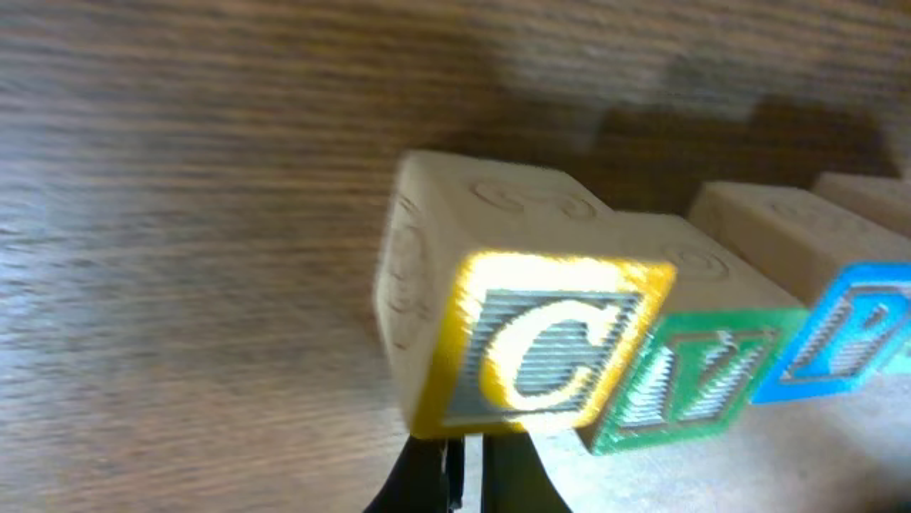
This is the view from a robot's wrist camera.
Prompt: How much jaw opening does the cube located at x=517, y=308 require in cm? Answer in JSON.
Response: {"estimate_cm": 4.2}

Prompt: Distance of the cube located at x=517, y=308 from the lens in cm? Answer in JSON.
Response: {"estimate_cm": 5.4}

